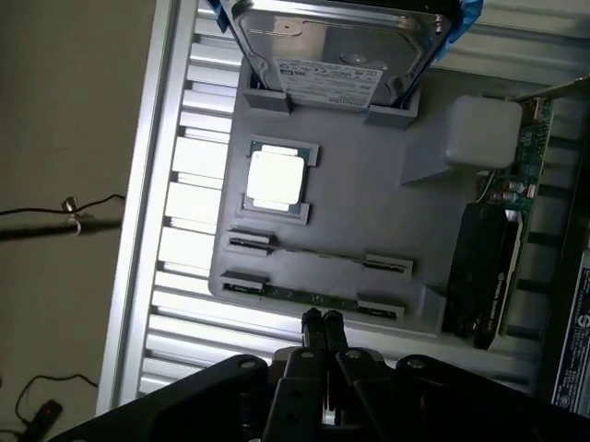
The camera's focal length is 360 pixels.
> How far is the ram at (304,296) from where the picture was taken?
28.6 cm
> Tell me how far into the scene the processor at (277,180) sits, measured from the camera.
28.3 cm
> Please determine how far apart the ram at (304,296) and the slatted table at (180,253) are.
11.6 cm
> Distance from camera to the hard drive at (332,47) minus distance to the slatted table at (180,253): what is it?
-14.0 cm
